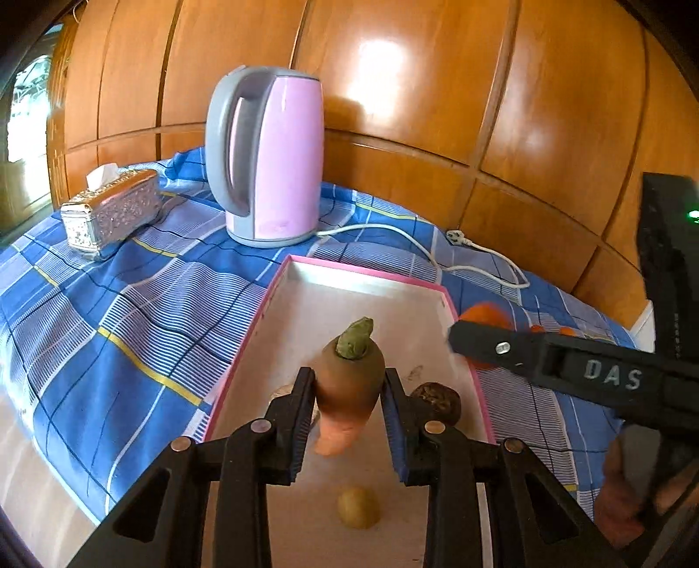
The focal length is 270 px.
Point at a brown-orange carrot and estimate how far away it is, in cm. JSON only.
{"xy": [349, 385], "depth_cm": 9.6}
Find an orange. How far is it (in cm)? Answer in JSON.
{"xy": [485, 314], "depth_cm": 13.5}
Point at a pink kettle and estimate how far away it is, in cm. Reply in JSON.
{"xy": [271, 153], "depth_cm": 26.8}
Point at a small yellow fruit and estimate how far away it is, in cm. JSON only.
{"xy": [358, 507], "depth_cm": 11.6}
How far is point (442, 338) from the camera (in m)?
0.269
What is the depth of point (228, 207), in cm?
27.4
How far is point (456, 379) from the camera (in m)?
0.225
